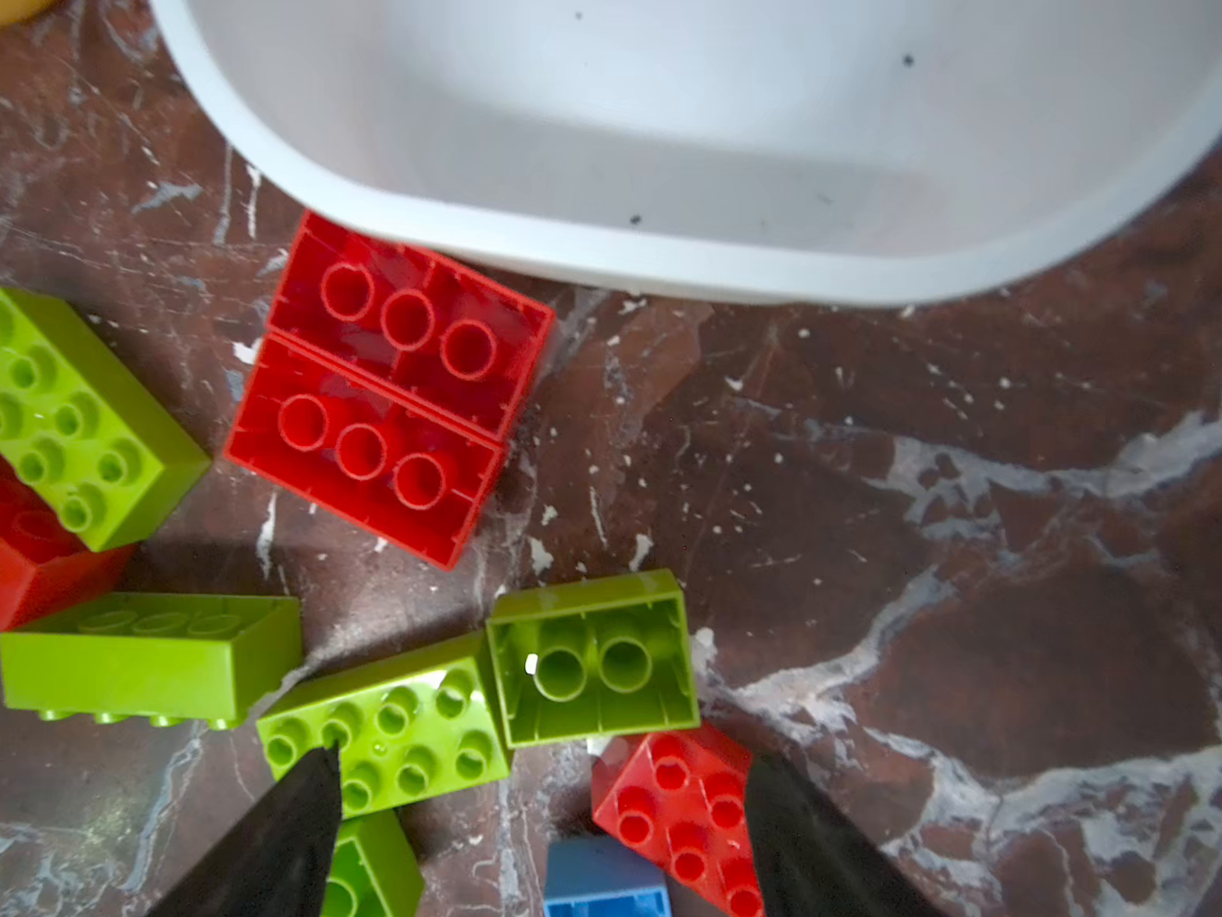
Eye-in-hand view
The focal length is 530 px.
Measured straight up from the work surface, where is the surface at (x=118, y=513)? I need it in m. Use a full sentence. Relative to the work surface, the height of the surface at (x=118, y=513) is 0.019 m.
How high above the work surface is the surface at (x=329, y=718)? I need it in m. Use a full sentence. The surface at (x=329, y=718) is 0.022 m above the work surface.
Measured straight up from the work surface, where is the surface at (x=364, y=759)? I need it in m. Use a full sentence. The surface at (x=364, y=759) is 0.019 m above the work surface.
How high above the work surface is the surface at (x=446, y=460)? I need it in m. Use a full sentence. Measured up from the work surface, the surface at (x=446, y=460) is at 0.021 m.
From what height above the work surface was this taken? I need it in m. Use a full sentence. The camera is 0.147 m above the work surface.
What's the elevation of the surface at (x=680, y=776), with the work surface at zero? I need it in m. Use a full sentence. The surface at (x=680, y=776) is 0.019 m above the work surface.
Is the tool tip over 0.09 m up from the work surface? nope
